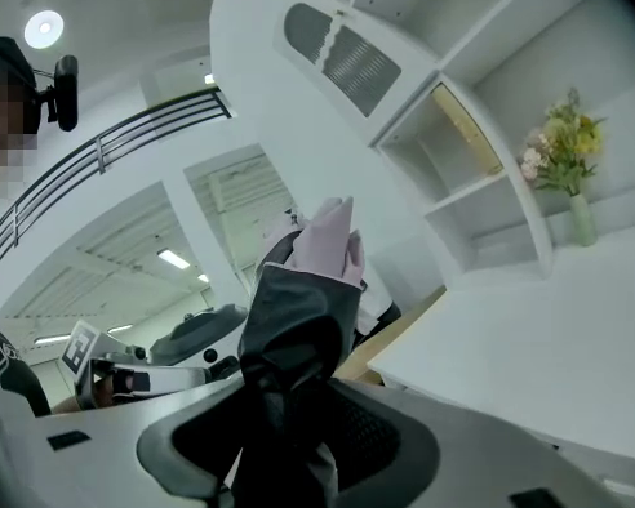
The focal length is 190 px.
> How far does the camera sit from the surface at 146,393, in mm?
about 112 millimetres
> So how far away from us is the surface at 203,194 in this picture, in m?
about 2.230 metres
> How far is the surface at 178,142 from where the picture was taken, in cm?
about 153.2 centimetres
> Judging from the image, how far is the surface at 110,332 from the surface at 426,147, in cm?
about 685.7 centimetres
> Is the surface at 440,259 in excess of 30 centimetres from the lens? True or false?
true
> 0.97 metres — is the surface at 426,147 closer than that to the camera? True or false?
true
